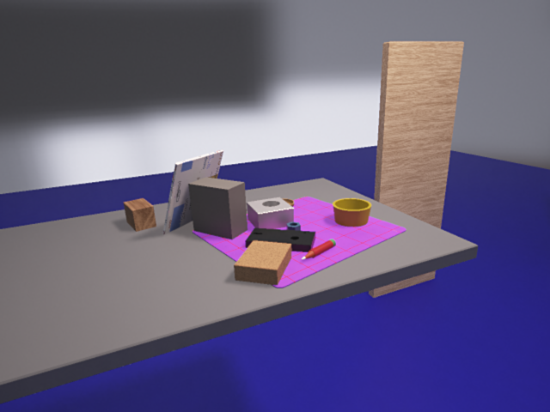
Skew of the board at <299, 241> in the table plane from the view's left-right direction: 13 deg
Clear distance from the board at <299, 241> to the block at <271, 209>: 1.3 centimeters
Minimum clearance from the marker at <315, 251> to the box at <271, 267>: 2.0 centimeters
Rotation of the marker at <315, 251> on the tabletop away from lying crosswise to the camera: 45 deg
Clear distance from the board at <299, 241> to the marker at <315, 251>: 0.6 centimeters
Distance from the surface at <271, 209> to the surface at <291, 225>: 5.1 centimeters
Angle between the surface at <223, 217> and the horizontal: 90 deg
